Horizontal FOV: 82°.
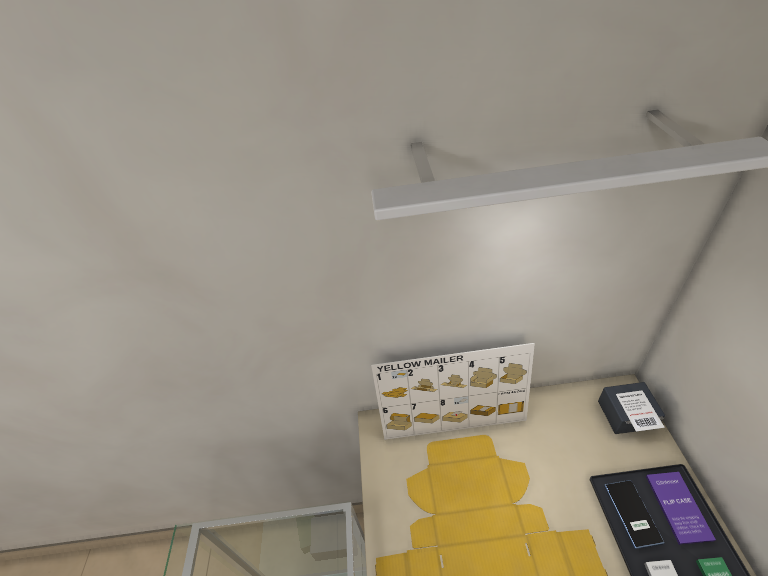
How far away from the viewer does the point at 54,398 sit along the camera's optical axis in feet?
3.882

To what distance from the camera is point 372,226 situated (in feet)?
2.918

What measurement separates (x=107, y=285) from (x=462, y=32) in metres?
0.845

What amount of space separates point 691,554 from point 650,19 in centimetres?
112.2

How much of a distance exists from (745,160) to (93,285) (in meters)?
1.184

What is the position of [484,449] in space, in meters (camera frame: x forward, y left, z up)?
(1.237, -0.283, -0.455)

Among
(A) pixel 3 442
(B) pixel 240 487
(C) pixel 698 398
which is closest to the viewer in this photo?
(C) pixel 698 398

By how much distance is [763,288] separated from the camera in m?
0.870

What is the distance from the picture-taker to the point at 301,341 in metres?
1.115

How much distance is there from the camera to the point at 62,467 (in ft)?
4.727

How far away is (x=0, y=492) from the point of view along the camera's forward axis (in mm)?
1520

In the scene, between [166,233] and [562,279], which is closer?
[166,233]

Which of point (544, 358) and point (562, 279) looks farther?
point (544, 358)

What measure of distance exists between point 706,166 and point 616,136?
0.206 m

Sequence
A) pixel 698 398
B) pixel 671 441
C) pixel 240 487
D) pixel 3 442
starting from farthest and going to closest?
1. pixel 240 487
2. pixel 3 442
3. pixel 671 441
4. pixel 698 398

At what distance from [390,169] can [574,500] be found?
0.952m

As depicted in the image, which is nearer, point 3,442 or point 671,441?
point 671,441

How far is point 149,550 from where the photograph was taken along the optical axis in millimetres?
1904

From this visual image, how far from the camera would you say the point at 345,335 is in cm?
111.5

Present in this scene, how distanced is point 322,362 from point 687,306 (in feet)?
3.090

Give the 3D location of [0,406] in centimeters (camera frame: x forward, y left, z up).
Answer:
(118.5, 103.6, -32.0)

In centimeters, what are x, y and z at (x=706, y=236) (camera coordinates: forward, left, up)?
(99.4, -73.1, 11.7)

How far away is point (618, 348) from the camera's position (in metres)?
1.266
